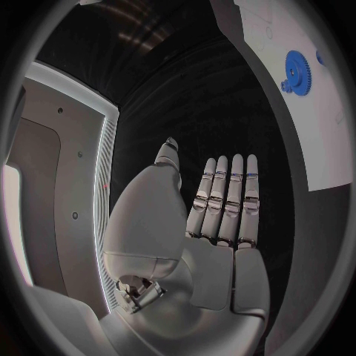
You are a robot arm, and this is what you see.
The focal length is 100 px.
**Say the depth of pixel 107,190. Measure in centimeters.**
110.1 cm.

**Find how much deeper pixel 100,103 is than pixel 213,69 in this image. Measure in centimeters.**
52.4 cm.

**How far into the scene is pixel 106,200, counting from the camera (centimeters)?**
107.5 cm.

**Report the depth value at pixel 150,148. Measure in centimeters.**
76.0 cm.

**How far into the scene is pixel 95,239, counting from the camera (centimeters)?**
87.1 cm.

**Work out how far pixel 205,123 is from the camera's viewpoint. Measure in centimeters.**
53.6 cm.

